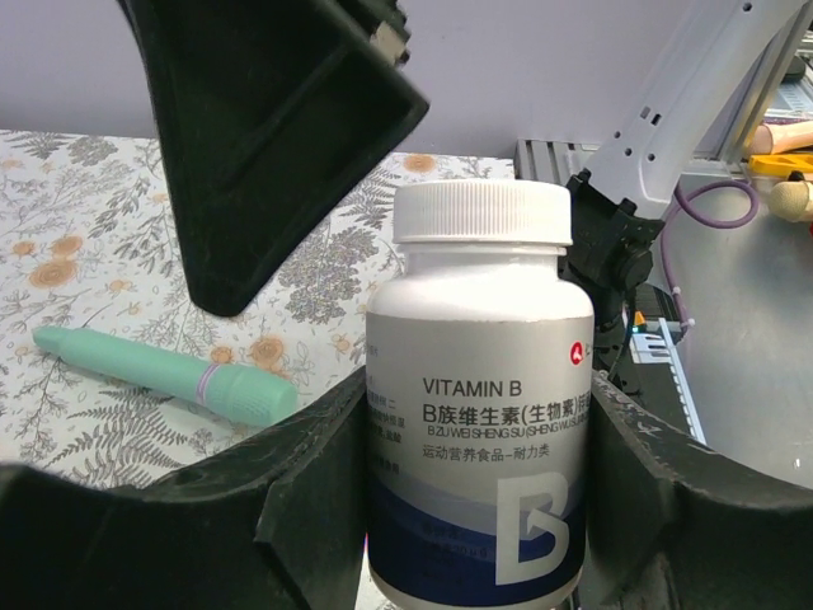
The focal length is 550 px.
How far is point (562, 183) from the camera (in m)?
0.702
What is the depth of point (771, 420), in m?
0.487
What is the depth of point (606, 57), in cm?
68.5
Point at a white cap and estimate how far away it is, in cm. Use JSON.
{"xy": [447, 210], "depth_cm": 10.3}
